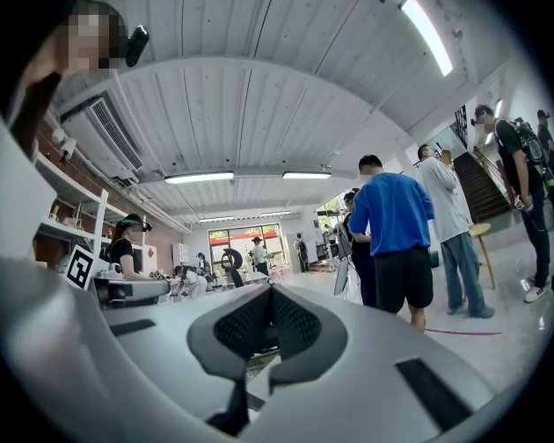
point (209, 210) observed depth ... 401 cm
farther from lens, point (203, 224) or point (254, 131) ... Point (203, 224)
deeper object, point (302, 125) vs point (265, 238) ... Point (265, 238)
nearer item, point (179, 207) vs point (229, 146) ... Point (229, 146)
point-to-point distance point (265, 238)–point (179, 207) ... 306 cm
